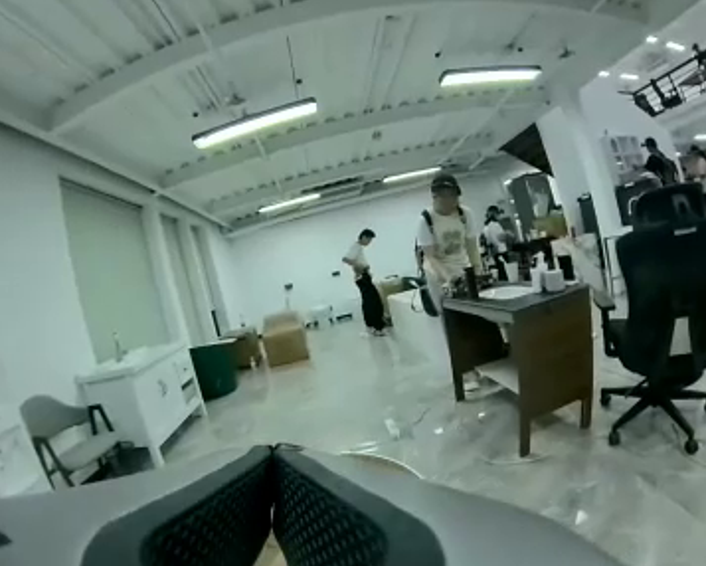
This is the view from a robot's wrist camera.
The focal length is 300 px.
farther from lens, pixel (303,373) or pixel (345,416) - pixel (303,373)
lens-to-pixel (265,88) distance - 2.47 m
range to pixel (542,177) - 5.46 m
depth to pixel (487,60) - 2.98 m
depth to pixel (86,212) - 2.13 m
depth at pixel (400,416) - 2.06 m
